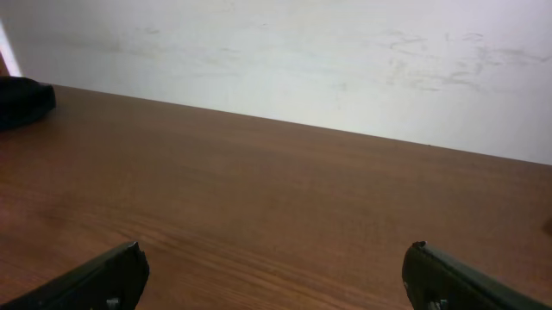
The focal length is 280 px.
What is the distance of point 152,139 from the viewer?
1.779 ft

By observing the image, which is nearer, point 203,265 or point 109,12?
point 203,265

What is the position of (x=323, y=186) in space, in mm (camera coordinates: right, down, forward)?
(76, 50, 429)

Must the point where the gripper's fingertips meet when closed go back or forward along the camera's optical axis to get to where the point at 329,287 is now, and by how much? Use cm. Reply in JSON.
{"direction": "forward", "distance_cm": 18.3}

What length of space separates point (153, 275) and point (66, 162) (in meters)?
0.304

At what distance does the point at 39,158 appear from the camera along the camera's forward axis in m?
0.466

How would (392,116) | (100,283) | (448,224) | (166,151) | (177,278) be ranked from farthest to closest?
(392,116) → (166,151) → (448,224) → (177,278) → (100,283)

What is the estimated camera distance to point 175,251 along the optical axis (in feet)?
1.013

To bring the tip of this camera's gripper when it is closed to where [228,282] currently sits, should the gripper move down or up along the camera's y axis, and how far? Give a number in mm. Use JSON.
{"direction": "down", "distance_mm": 93}

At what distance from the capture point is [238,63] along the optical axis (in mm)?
626

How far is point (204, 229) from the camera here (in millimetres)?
340

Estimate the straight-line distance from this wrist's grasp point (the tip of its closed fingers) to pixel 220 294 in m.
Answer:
0.205

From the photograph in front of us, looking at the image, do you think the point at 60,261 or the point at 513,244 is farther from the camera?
the point at 513,244

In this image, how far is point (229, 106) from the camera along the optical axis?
0.681m

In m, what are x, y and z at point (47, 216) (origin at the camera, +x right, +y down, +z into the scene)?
(-0.283, 0.078, 0.346)

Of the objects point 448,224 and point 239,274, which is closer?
point 239,274

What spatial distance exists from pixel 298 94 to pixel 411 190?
308 mm

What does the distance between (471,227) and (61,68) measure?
1021 millimetres

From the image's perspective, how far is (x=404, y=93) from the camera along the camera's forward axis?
551 mm

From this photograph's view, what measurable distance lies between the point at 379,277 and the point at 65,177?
0.453 meters

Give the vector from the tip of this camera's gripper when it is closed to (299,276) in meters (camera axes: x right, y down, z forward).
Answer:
(0.027, 0.092, 0.192)

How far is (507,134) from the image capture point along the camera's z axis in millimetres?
526

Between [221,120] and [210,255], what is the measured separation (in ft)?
1.264

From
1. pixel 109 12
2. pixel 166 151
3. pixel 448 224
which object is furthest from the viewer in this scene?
pixel 109 12

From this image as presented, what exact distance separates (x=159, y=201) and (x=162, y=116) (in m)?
0.321

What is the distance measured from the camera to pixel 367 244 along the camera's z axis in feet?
1.081

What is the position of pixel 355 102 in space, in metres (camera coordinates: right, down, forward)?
(0.173, -0.109, 0.587)
